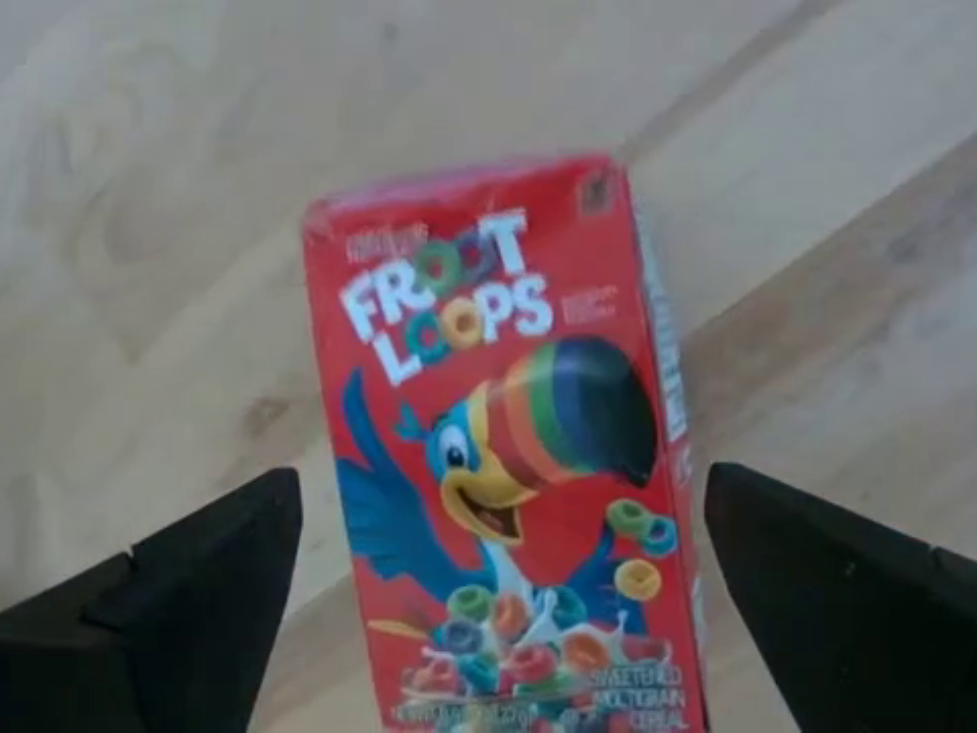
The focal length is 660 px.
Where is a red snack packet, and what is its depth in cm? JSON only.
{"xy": [499, 347], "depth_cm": 14.4}
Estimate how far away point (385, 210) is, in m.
0.149
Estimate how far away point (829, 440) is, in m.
0.159
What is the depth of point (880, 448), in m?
0.156
